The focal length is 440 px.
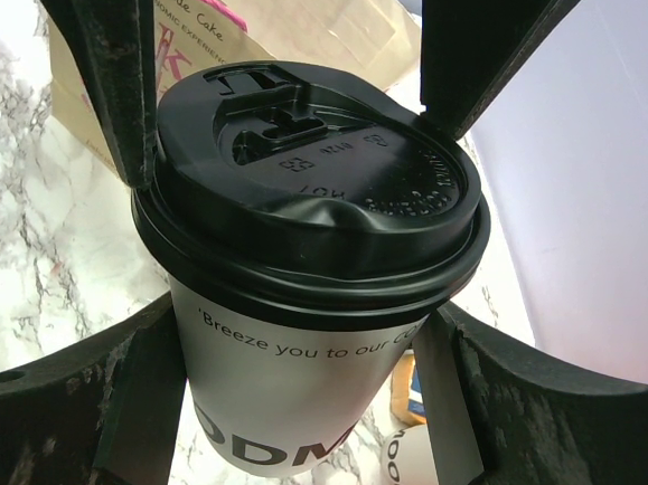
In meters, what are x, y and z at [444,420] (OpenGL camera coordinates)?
(0.030, -0.045, -0.110)

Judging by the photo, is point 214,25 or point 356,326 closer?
point 356,326

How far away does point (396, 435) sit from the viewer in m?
0.466

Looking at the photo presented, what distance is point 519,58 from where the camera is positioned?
0.106 m

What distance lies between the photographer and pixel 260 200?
79 millimetres

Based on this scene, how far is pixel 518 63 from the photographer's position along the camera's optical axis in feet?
0.352

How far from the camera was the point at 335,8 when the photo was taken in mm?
310

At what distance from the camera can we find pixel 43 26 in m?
0.440

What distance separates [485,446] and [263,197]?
0.205 ft

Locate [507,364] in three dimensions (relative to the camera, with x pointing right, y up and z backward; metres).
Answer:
(0.034, -0.022, -0.081)

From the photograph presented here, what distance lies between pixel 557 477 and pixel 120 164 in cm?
8.9

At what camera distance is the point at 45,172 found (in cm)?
39.4

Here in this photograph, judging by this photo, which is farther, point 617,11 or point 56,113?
point 617,11

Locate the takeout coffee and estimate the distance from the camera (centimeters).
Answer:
(297, 392), 10.6 centimeters

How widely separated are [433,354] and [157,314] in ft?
0.245

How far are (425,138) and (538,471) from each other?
84 mm

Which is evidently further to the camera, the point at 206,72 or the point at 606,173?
the point at 606,173

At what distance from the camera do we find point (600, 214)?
0.591 metres
